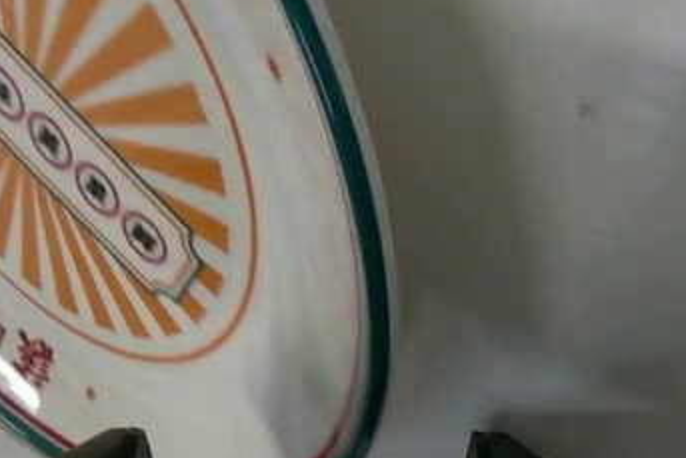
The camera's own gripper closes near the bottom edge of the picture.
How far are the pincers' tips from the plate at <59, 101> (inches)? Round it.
3

